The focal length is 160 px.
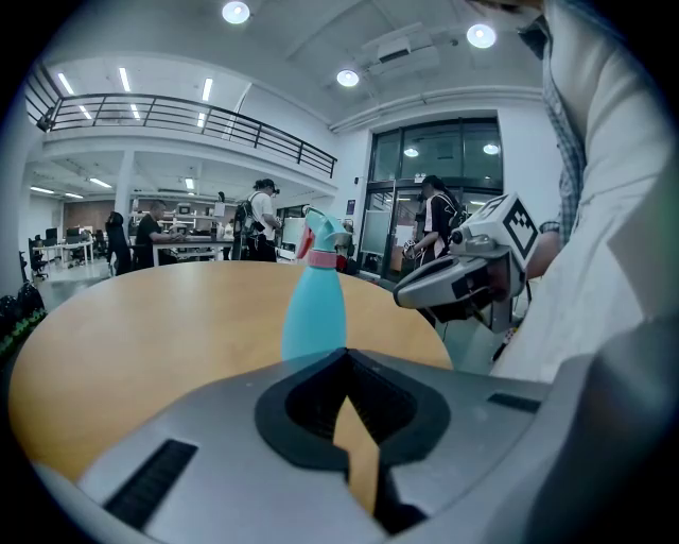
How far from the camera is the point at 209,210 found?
2.616m

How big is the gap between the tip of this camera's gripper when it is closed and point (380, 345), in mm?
158

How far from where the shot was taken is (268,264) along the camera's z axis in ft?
2.496

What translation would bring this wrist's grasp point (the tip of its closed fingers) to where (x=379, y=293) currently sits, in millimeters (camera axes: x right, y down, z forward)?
(112, 16, 399)

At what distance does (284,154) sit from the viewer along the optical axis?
330.4 centimetres

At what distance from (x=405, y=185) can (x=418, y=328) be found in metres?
4.043

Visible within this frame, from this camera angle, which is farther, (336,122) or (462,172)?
(336,122)

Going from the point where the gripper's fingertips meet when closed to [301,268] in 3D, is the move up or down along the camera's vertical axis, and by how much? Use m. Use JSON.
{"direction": "up", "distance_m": 0.073}

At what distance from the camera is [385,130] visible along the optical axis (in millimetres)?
3419

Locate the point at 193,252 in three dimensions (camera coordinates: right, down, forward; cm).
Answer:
(-314.4, -42.5, 267.0)

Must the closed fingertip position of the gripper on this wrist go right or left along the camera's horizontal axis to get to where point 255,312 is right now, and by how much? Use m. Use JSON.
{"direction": "left", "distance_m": 0.185}

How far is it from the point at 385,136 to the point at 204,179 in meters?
4.924

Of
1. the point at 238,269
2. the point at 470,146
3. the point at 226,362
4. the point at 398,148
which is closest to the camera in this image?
the point at 226,362

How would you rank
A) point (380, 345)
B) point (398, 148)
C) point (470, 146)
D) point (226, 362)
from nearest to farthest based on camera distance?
1. point (226, 362)
2. point (380, 345)
3. point (470, 146)
4. point (398, 148)

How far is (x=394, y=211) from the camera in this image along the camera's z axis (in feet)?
12.157

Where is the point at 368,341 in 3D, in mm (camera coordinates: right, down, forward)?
(44, 115, 253)

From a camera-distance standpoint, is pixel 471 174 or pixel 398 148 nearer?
pixel 471 174

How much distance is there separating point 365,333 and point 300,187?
184.43 inches

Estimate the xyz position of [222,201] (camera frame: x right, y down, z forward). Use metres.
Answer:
(-2.399, -1.424, 2.621)

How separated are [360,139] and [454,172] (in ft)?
8.612

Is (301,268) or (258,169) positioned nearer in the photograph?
(301,268)

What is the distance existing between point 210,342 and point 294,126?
4.897 meters

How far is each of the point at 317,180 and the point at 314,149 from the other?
85.7 cm

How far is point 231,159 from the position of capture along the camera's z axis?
97.65 inches

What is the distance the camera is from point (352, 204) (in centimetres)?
404.1

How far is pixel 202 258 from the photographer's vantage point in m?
2.920

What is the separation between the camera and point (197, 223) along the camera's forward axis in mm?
2796
